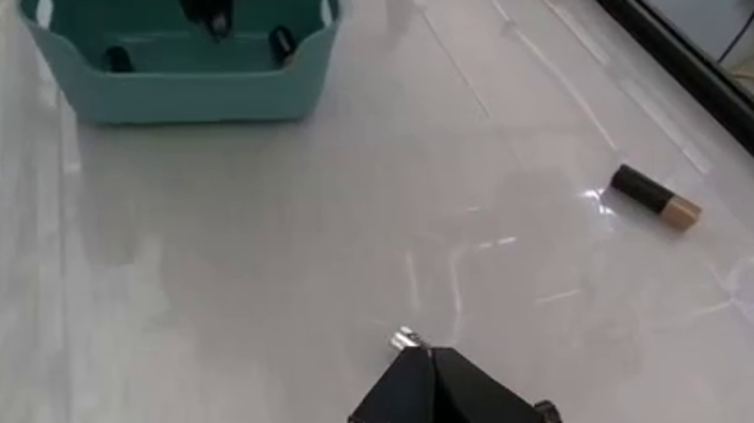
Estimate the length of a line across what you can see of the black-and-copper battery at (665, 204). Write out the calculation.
Real span ≈ 4.9 cm
Edge pixels: (613, 175), (696, 222)
Apparent span = √((696 - 613)² + (222 - 175)²) = 95 px
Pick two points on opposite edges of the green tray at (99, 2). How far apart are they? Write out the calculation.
Real span ≈ 13.9 cm
Edge pixels: (34, 36), (333, 36)
Apparent span = 333 - 34 = 299 px
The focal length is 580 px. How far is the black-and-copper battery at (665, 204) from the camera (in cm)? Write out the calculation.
Distance from the camera = focal length · real span / apparent span = 580 · 4.9 / 95 = 29.9 cm
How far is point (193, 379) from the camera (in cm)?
23.0
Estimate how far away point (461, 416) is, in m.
0.077
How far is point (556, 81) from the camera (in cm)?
38.9
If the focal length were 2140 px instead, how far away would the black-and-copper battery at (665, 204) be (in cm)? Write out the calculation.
Distance from the camera = focal length · real span / apparent span = 2140 · 4.9 / 95 = 110.4 cm
